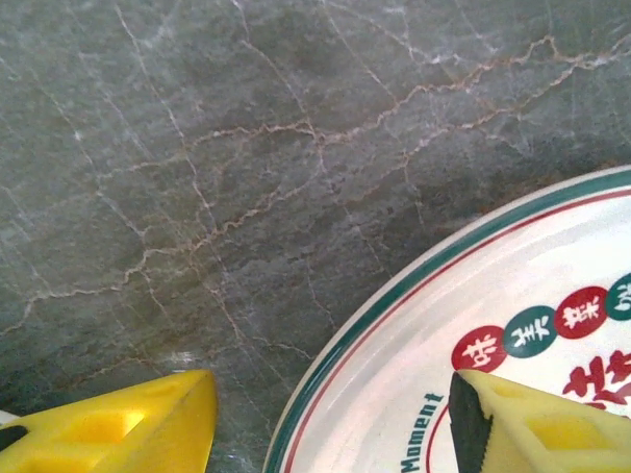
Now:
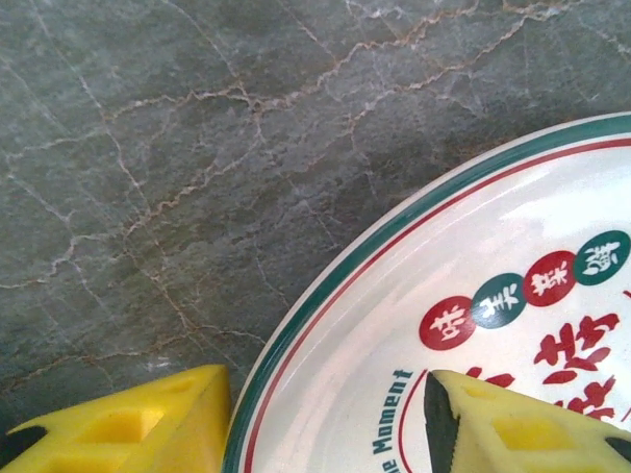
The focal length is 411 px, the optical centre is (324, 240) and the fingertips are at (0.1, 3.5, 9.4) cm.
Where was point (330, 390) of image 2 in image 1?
[365, 411]
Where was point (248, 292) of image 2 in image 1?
[298, 308]
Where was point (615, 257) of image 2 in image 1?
out of view
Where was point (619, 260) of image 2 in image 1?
out of view
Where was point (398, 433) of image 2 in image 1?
[426, 454]
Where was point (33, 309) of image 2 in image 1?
[105, 314]
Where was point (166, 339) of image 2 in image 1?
[218, 348]
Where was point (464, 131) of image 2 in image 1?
[510, 169]
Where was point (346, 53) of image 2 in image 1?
[405, 94]
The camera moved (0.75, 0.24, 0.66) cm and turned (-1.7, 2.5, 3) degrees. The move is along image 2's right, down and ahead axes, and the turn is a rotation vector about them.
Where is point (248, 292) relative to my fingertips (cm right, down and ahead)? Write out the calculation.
Match in image 1: (298, 308)
Lens distortion: small
Corrected for the turn = (298, 308) rotated by (1.7, -2.5, -3) degrees = (283, 297)
Shift in x = 283 - 248 = 35 px
Pixels from centre = 283 - 324 = -41 px
Depth = (focal length * move right - pixels from centre * move ahead) / shift = (411 * 0.75 - (-41) * 0.66) / 35 = (308.25 - (-27.06)) / 35 = 335.31 / 35 = 9.6 cm
Right of the camera = (x - centre x) * depth / focal length = (248 - 324) * 9.6 / 411 = -1.8 cm
Down from the camera = (y - centre y) * depth / focal length = (292 - 240) * 9.6 / 411 = 1.2 cm
From the fingertips = (right, down, depth) - fingertips = (-1.8, 1.2, 9.6) - (0.1, 3.5, 9.4) = (-1.9, -2.3, 0.2) cm
Is that point where the fingertips would close? no
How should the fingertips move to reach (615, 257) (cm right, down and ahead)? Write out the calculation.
Match in image 1: out of view, so can't triangulate
Depth by eye: about 10.4 cm
Right of the camera = (x - centre x) * depth / focal length = (615 - 324) * 10.4 / 411 = 7.4 cm
Down from the camera = (y - centre y) * depth / focal length = (257 - 240) * 10.4 / 411 = 0.4 cm
From the fingertips = (right, down, depth) - fingertips = (7.4, 0.4, 10.4) - (0.1, 3.5, 9.4) = (7.3, -3.1, 1.0) cm
Is that point where the fingertips would close? no
